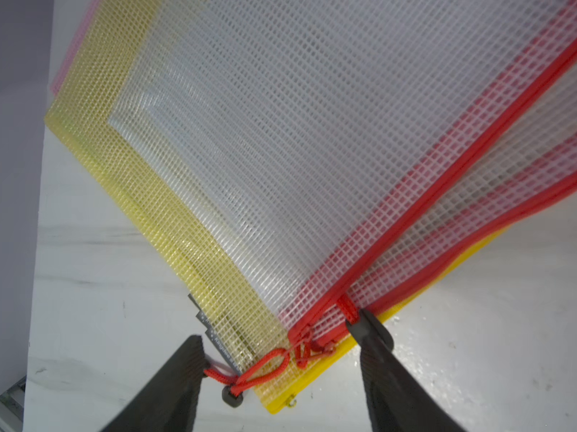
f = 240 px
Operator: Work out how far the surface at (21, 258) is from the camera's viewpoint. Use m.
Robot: It's roughly 0.217 m from the lens.
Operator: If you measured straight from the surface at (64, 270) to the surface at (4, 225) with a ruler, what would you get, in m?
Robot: About 0.055 m, straight-line.
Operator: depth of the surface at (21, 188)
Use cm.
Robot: It's about 20.0 cm away.
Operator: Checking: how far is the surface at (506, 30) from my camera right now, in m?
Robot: The surface at (506, 30) sits about 0.097 m away.
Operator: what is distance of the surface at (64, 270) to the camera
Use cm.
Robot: Somewhere near 21.4 cm.
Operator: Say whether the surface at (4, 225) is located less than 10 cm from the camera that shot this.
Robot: No
